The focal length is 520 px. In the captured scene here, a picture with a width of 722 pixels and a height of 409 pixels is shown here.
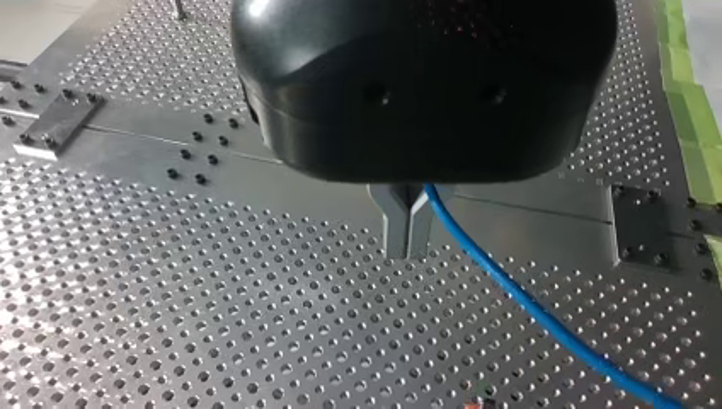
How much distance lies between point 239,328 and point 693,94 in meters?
0.618

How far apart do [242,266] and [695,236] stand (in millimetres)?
440

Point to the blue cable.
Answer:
(515, 292)

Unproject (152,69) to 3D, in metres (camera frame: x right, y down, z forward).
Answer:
(-0.268, -0.189, 0.648)

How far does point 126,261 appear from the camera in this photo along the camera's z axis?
1.536 feet

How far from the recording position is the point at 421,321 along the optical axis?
44.1 cm

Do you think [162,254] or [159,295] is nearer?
[159,295]

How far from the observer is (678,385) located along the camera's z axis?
1.355 feet

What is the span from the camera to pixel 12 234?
48.2cm

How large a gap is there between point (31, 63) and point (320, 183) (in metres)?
0.418

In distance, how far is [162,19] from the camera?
2.360 ft

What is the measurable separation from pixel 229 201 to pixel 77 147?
18.6 cm

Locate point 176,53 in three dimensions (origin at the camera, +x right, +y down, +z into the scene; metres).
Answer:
(-0.246, -0.216, 0.671)

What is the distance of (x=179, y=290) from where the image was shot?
452 mm

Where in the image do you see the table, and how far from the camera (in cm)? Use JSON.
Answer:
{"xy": [171, 282], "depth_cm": 45.7}

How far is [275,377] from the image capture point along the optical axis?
407 millimetres

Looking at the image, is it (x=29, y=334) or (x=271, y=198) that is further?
(x=271, y=198)

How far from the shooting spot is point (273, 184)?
0.535 metres

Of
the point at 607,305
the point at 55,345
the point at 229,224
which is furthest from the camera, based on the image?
the point at 229,224
